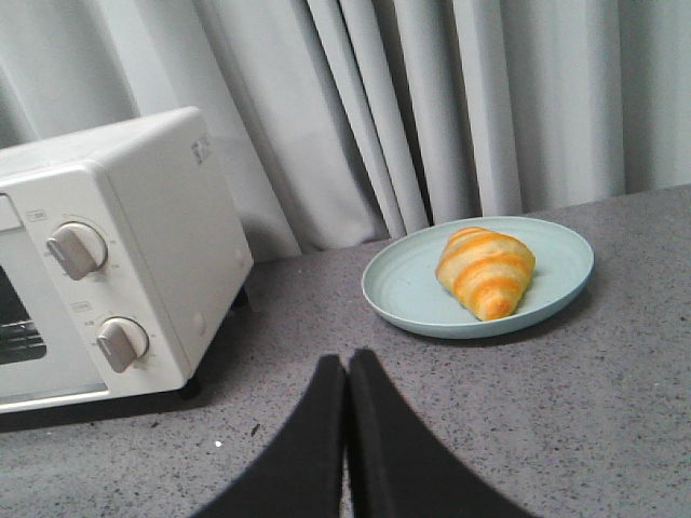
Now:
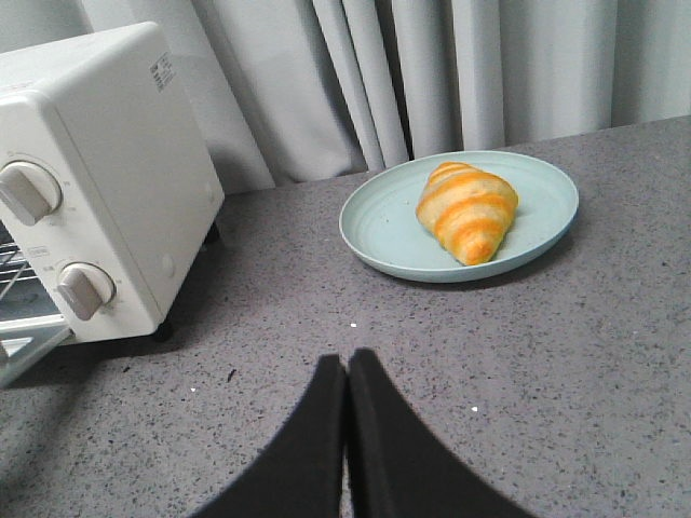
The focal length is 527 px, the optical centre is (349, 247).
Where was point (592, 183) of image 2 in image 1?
[608, 245]
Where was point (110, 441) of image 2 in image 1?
[136, 494]
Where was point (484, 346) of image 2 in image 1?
[505, 400]
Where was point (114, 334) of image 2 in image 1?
[145, 388]
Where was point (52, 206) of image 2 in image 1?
[97, 263]
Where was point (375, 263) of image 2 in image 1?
[396, 321]
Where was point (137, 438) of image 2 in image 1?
[162, 490]
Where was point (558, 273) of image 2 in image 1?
[577, 329]
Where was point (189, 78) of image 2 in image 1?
[225, 156]
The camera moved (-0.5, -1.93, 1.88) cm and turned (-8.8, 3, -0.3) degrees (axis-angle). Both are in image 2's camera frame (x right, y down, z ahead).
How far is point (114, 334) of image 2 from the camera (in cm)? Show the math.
Same point in image 1: (145, 388)
Lens distortion: small
With the camera's turn undone = (145, 388) rotated by (8.8, -3, 0.3) degrees = (118, 305)
Parallax in y = 305 - 334 = -29 px
Pixels from centre = 305 - 247 = 58 px
Depth = (focal length * move down - pixels from centre * move ahead) / parallax = (527 * (-1.93) - 58 * 1.88) / (-29) = (-1017.11 - 109.04) / (-29) = -1126.15 / (-29) = 38.8 cm
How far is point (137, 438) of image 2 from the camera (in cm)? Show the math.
Same point in image 1: (162, 490)
Lens distortion: small
With the camera's turn undone = (162, 490) rotated by (8.8, -3, 0.3) degrees = (141, 400)
Parallax in y = 400 - 438 = -38 px
Pixels from centre = 400 - 247 = 153 px
Depth = (focal length * move down - pixels from centre * move ahead) / parallax = (527 * (-1.93) - 153 * 1.88) / (-38) = (-1017.11 - 287.64) / (-38) = -1304.75 / (-38) = 34.3 cm
